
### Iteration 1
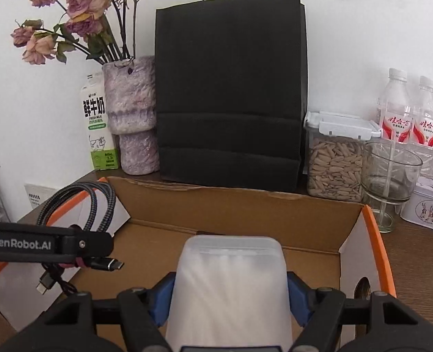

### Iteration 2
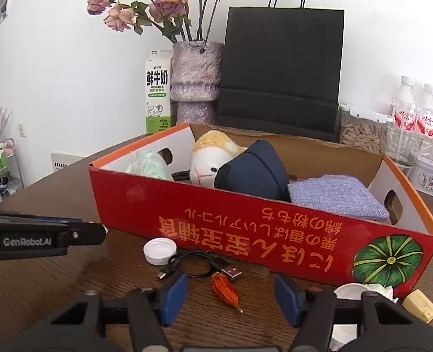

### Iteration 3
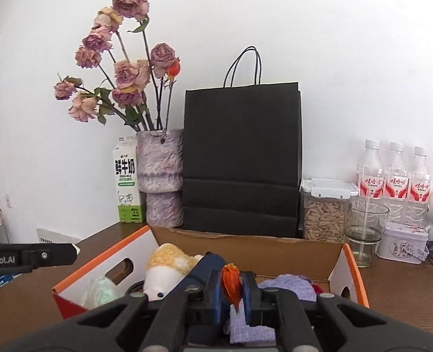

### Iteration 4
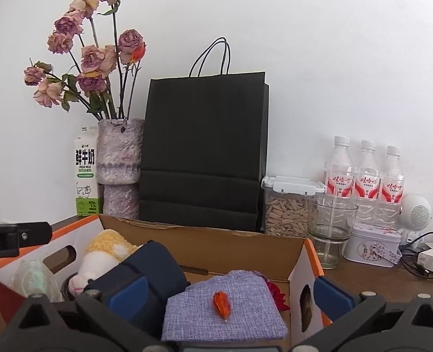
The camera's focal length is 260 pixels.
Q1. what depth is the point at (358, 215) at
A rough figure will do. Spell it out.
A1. Forty-six centimetres

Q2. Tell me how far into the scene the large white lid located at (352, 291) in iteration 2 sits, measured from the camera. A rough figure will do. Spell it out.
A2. Fourteen centimetres

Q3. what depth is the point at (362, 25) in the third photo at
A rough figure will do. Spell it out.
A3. Forty-six centimetres

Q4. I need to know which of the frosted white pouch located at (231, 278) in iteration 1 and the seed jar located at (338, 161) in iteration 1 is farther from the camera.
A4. The seed jar

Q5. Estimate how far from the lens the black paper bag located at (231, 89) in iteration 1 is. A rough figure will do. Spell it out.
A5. Thirty-eight centimetres

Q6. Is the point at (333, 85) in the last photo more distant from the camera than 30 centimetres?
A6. Yes

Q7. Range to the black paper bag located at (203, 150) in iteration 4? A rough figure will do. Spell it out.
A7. Forty-nine centimetres

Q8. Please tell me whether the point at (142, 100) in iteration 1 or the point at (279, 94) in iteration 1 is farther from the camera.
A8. The point at (142, 100) in iteration 1

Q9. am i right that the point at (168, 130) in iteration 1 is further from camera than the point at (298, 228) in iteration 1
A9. Yes

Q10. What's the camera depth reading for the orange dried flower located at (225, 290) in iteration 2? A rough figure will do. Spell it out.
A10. Seventeen centimetres

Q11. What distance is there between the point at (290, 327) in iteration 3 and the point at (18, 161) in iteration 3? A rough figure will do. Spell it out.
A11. One hundred fifty centimetres

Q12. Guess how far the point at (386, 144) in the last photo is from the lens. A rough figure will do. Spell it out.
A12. Forty-eight centimetres

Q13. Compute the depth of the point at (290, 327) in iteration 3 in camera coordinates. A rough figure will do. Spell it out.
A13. Six centimetres

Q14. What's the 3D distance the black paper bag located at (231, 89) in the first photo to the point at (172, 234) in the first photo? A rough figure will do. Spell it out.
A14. Twenty-three centimetres

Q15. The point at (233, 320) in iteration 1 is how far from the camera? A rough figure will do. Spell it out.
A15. Ten centimetres

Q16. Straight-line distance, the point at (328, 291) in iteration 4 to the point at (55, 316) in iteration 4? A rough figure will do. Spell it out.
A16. Eleven centimetres

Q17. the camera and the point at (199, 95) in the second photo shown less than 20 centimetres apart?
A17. No

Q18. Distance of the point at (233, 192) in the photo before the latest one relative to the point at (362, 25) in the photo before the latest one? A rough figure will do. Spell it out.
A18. Fifty-two centimetres

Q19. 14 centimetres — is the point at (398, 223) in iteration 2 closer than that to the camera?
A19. No

